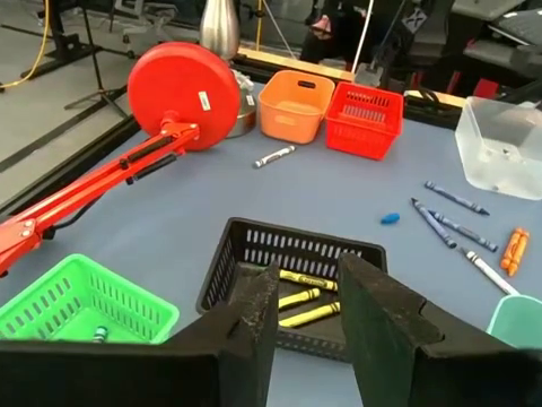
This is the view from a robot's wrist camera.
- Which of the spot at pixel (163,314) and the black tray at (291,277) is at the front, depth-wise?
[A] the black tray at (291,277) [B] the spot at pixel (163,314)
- [B]
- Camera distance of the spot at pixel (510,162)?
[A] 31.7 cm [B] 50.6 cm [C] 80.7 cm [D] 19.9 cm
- [B]
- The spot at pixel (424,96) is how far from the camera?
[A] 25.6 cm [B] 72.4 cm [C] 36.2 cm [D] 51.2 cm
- [B]
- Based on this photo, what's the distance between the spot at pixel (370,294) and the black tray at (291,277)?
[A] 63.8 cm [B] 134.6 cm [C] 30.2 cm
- [C]
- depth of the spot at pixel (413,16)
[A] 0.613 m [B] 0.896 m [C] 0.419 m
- [A]
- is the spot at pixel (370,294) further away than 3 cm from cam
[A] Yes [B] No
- [A]
